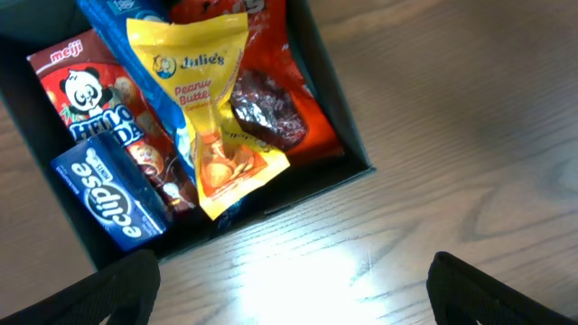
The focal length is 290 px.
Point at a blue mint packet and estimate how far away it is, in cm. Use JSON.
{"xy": [114, 195], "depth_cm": 19.0}
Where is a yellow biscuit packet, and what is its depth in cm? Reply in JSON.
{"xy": [217, 107], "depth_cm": 17.7}
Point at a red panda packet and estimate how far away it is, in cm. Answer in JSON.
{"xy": [90, 99], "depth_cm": 19.5}
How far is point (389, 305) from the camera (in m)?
0.291
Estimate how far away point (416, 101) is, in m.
0.271
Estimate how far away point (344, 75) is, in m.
0.264
